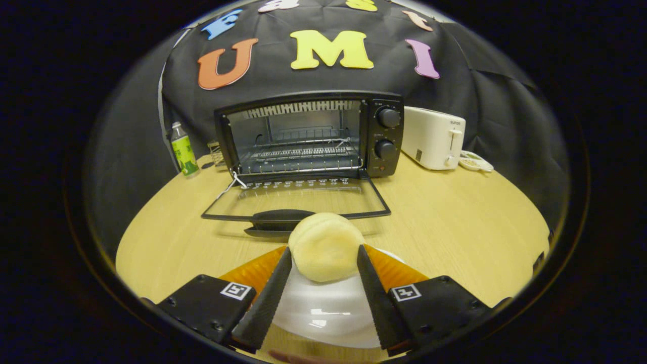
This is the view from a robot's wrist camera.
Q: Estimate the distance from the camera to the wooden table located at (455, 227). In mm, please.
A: 187 mm
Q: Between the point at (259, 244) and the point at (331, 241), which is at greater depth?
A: the point at (259, 244)
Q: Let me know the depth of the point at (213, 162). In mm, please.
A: 506 mm
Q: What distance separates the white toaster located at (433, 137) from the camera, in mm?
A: 295 mm
